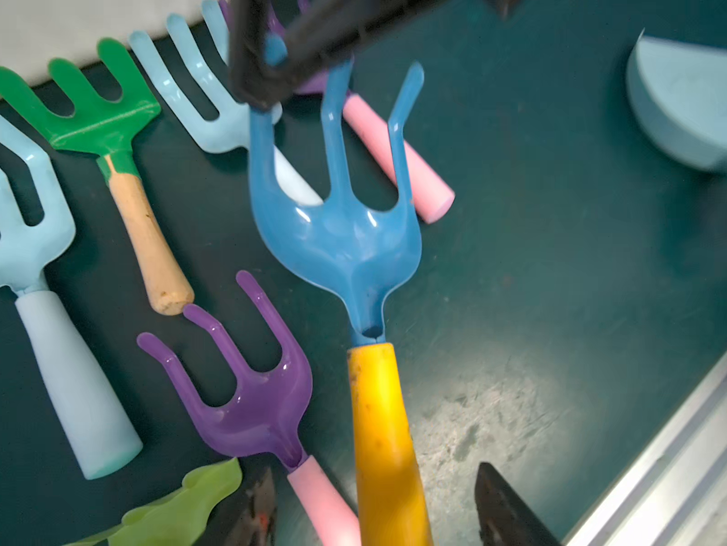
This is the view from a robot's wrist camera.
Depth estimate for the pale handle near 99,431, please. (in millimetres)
157 millimetres

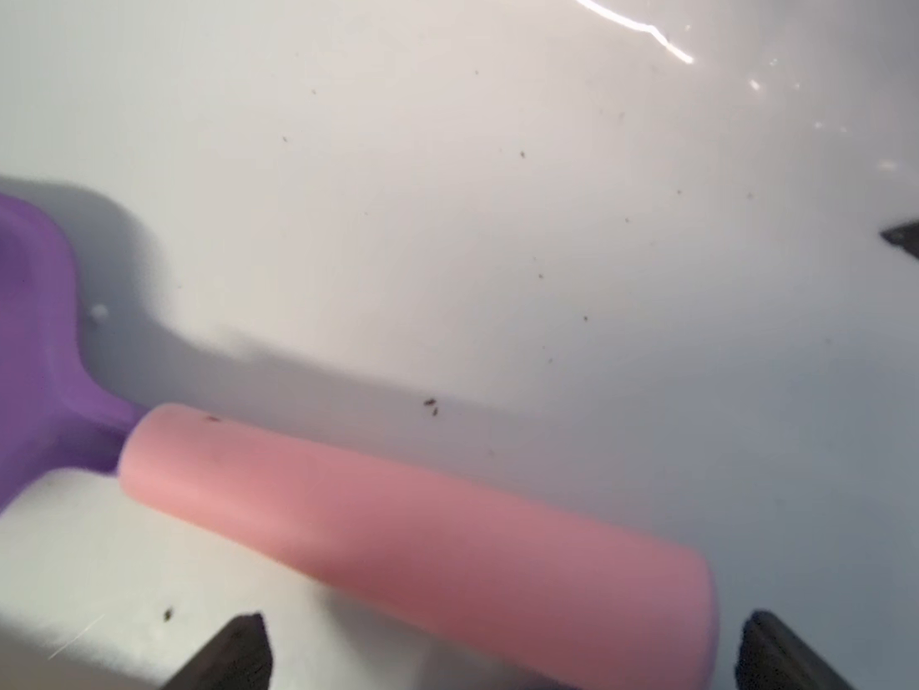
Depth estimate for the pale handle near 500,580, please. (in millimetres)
89 millimetres

